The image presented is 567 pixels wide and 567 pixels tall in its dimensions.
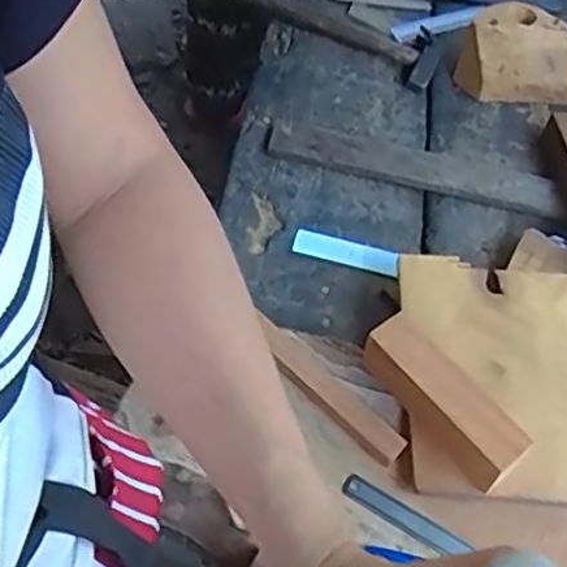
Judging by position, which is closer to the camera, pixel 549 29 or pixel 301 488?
pixel 301 488

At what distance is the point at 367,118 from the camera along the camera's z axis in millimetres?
948

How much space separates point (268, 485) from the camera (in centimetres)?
31.8

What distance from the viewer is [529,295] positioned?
0.750 m

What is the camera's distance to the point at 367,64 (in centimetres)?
99.1

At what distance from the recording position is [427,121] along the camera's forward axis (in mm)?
959

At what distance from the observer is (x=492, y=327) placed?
74.0 cm

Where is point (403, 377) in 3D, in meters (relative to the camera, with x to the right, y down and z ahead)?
(0.101, 0.079, 0.660)

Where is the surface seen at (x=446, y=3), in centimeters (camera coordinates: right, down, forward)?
(22.2, -38.1, 104.3)

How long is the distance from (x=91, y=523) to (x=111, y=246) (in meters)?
0.154

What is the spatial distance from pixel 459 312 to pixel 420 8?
50.3 cm

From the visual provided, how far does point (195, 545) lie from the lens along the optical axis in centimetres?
65.5

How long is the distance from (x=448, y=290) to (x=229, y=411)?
1.563 ft

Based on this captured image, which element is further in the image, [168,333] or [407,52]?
[407,52]

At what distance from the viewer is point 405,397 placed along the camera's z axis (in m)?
0.680

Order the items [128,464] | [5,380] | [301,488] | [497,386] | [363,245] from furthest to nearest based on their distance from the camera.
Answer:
[363,245] → [497,386] → [128,464] → [301,488] → [5,380]

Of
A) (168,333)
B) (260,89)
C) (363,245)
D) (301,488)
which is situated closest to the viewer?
(301,488)

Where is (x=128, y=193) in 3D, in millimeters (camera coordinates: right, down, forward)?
(-70, -41, 356)

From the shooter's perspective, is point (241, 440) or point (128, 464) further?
point (128, 464)

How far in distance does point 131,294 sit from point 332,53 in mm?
723

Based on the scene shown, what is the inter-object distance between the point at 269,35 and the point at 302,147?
0.693 feet

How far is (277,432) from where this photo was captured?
12.83 inches

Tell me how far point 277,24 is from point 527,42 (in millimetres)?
321
